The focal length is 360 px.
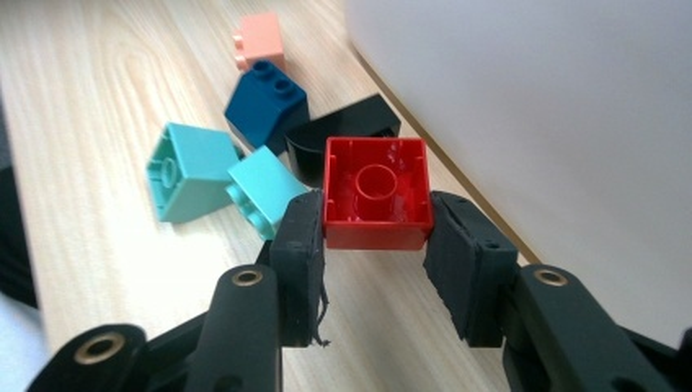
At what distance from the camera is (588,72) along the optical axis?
0.279 ft

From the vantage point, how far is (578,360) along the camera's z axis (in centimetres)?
4.9

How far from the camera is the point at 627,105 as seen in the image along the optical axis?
8.0 centimetres

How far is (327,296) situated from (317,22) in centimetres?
17.6

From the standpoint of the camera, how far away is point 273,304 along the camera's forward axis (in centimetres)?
6.2

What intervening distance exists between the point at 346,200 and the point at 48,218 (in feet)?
0.480

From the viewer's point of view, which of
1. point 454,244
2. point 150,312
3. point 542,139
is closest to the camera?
point 454,244

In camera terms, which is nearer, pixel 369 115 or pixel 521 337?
pixel 521 337

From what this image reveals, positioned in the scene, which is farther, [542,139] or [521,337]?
[542,139]

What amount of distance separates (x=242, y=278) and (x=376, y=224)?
39 millimetres

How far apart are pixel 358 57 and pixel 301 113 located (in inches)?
2.74

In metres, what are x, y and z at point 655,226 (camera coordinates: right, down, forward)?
(0.078, 0.008, 0.089)

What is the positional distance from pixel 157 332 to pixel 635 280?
167 mm

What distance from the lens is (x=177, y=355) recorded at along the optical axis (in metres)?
0.063

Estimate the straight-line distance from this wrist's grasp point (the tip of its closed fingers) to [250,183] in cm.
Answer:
5.3

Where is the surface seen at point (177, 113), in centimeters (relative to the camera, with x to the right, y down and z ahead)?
(-9.3, -4.5, 19.4)

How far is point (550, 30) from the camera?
0.290ft

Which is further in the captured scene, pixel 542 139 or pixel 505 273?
pixel 542 139

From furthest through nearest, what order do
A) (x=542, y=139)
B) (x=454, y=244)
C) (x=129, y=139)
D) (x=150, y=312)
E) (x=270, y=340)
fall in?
1. (x=129, y=139)
2. (x=150, y=312)
3. (x=542, y=139)
4. (x=454, y=244)
5. (x=270, y=340)

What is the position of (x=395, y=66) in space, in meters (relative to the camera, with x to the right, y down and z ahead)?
(0.024, -0.061, 0.168)

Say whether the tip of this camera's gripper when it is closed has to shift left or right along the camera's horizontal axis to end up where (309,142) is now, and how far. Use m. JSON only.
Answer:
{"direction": "left", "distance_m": 0.024}

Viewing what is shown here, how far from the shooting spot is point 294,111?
16.4cm

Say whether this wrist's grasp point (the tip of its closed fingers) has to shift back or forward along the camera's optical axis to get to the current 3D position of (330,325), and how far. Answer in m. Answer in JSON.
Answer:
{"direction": "forward", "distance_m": 0.029}

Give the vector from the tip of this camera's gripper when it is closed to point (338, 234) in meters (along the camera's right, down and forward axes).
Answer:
(-0.011, 0.005, -0.010)

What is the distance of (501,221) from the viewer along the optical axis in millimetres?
163

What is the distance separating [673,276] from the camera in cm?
9.2

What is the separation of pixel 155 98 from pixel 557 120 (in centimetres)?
19.7
